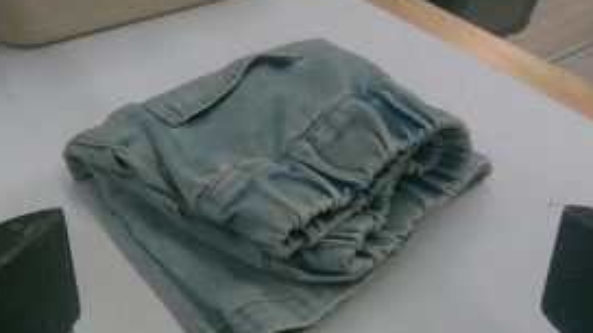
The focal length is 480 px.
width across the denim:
15.9 centimeters.
